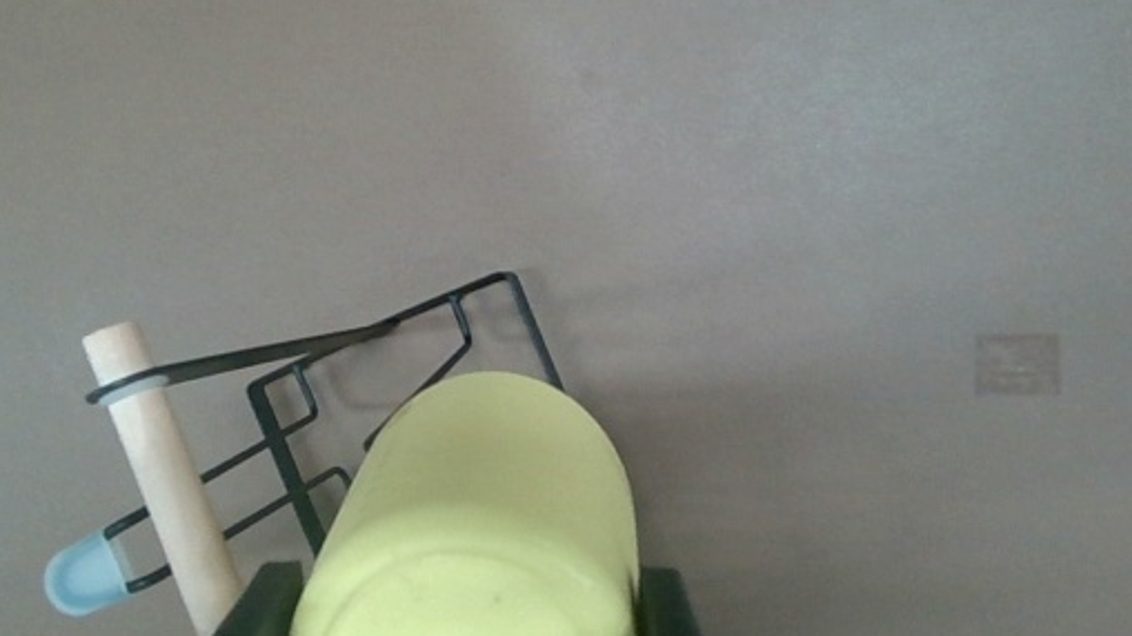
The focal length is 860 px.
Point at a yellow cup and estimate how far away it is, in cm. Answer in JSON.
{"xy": [465, 634], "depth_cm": 13.1}
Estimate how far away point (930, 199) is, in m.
0.329
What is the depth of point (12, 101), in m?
0.408
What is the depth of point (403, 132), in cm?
37.0
